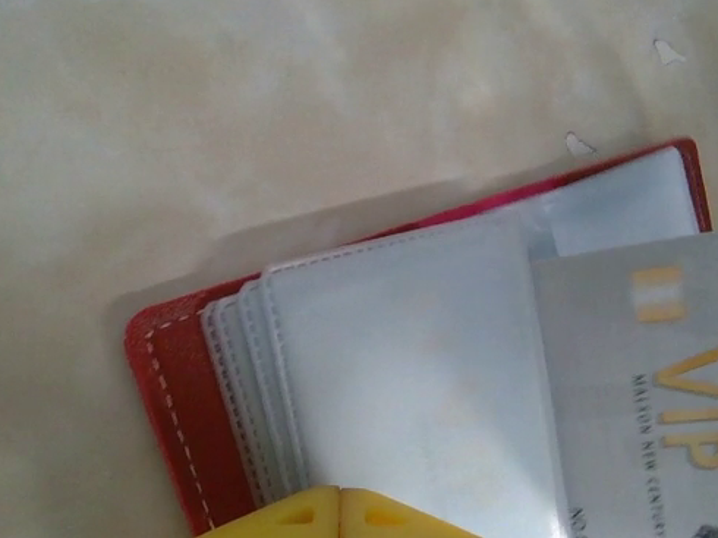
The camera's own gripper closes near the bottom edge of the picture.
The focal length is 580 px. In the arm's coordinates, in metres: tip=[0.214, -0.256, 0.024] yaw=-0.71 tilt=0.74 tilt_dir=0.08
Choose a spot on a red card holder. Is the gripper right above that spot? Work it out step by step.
Red card holder: pixel (176, 393)
Going straight down, the gripper lands at: (304, 501)
Error right in the image ≈ -0.024 m
Error up in the image ≈ 0.020 m
Image right, in the arm's axes = (cos(yaw), sin(yaw)) = (cos(-0.71), sin(-0.71)) = (0.758, -0.652)
Image up, in the arm's axes = (-sin(yaw), cos(yaw)) = (0.652, 0.758)
Move = error right × image right + error up × image up = -0.024 × (0.758, -0.652) + 0.020 × (0.652, 0.758) = (-0.005, 0.031) m
Target = tip + move = (0.214, -0.256) + (-0.005, 0.031) = (0.209, -0.225) m
Length of the move = √((-0.005)² + 0.031²) = 0.031 m
Lined up (within 0.02 m)? 0.031 ≥ 0.02, so no
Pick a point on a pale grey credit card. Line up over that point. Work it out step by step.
Pale grey credit card: pixel (667, 421)
Going straight down, the gripper lands at: (304, 501)
Error right in the image ≈ 0.061 m
Error up in the image ≈ 0.014 m
Image right, in the arm's axes = (cos(yaw), sin(yaw)) = (cos(-0.71), sin(-0.71)) = (0.758, -0.652)
Image up, in the arm's axes = (-sin(yaw), cos(yaw)) = (0.652, 0.758)
Move = error right × image right + error up × image up = 0.061 × (0.758, -0.652) + 0.014 × (0.652, 0.758) = (0.055, -0.029) m
Target = tip + move = (0.214, -0.256) + (0.055, -0.029) = (0.269, -0.285) m
Length of the move = √(0.055² + (-0.029)²) = 0.062 m
Lined up already (within 0.02 m)? 0.062 ≥ 0.02, so no
